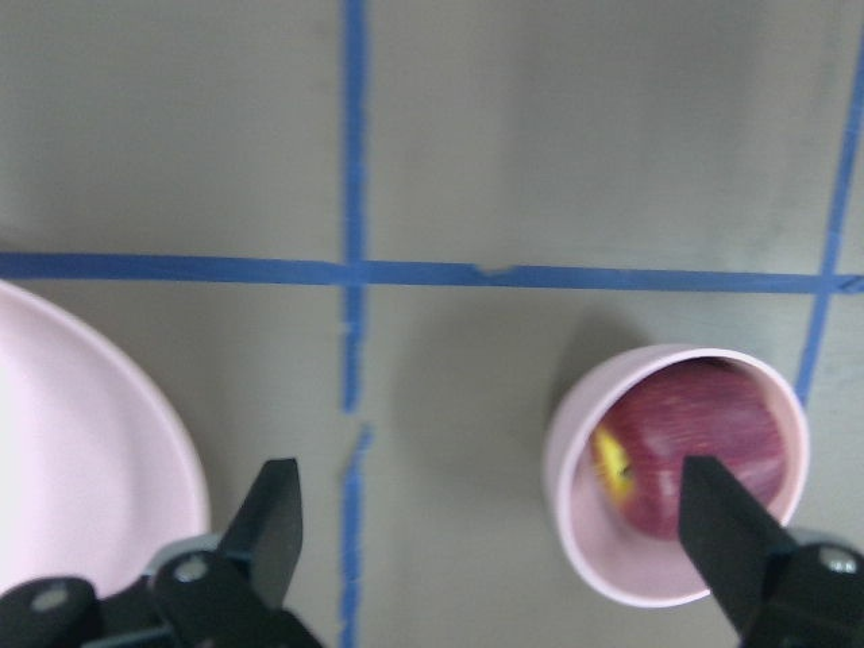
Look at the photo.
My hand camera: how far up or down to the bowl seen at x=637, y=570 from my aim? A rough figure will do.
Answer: down: 10 cm
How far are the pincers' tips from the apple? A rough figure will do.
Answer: 13 cm
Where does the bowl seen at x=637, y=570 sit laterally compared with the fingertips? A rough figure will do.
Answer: right: 7 cm
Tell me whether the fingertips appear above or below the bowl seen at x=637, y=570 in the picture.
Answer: above
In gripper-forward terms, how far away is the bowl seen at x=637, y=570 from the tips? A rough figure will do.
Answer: 11 cm
